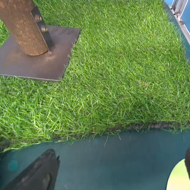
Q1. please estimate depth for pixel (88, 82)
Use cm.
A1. 24.2 cm

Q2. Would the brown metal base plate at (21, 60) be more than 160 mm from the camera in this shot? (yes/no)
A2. Yes

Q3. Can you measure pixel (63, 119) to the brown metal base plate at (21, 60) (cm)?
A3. 14.9 cm

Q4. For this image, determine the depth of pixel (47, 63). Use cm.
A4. 26.9 cm

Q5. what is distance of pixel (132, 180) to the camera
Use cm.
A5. 17.6 cm

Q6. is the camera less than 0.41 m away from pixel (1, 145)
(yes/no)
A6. Yes

